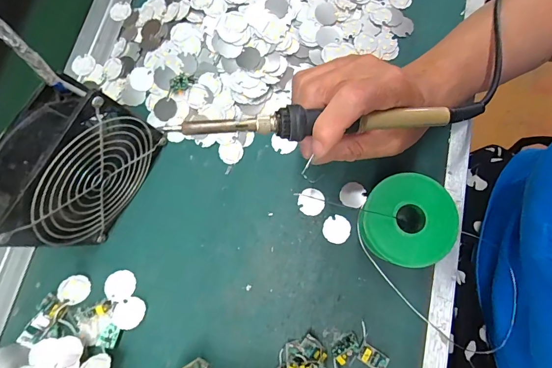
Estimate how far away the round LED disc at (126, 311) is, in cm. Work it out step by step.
Edge pixels: (112, 313), (145, 313)
Actual span ≈ 2.9 cm
Apparent span = 145 − 112 = 33 px
Focal length ≈ 360 px
Depth = focal length × actual span / apparent span = 360 × 2.9 / 33 = 31.6 cm
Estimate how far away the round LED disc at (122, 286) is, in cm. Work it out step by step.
Edge pixels: (103, 286), (136, 286)
Actual span ≈ 3.0 cm
Apparent span = 136 − 103 = 33 px
Depth = focal length × actual span / apparent span = 360 × 3.0 / 33 = 32.7 cm
